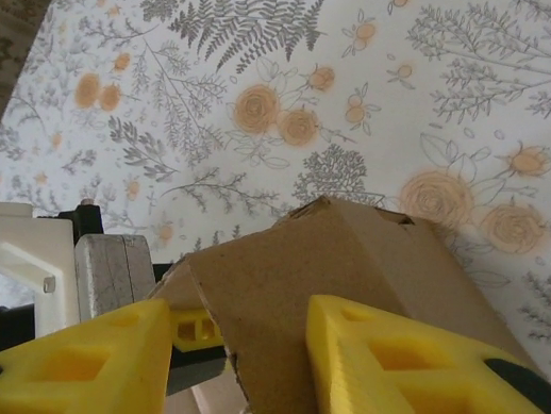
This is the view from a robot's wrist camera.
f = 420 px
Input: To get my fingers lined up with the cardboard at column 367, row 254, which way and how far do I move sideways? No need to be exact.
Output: Right by 4 cm
